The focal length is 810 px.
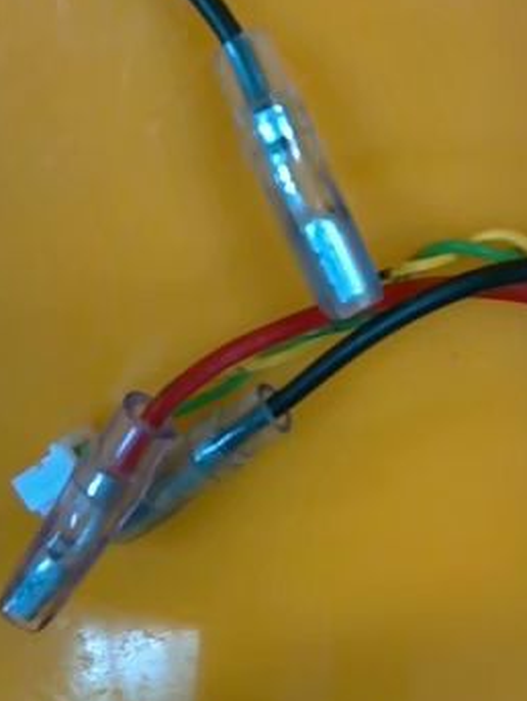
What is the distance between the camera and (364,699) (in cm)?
8.9

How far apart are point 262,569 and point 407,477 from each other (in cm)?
1.8

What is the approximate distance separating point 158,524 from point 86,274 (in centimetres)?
2.3

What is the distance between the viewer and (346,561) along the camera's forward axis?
0.269 feet

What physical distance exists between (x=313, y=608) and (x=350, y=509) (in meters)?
0.013

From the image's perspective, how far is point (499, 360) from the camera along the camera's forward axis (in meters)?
0.073

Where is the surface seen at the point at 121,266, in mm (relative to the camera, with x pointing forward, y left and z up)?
(72, 12, 7)

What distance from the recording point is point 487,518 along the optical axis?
0.079 meters

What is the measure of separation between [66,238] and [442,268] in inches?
1.27

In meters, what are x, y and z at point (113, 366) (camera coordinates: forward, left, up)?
(0.075, 0.014, -0.002)

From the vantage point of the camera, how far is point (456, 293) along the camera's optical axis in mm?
61

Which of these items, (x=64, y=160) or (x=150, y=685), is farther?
(x=150, y=685)

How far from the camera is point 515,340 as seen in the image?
72 millimetres

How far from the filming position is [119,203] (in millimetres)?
70

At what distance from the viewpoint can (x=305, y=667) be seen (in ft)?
0.286

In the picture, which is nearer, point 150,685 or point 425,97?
point 425,97
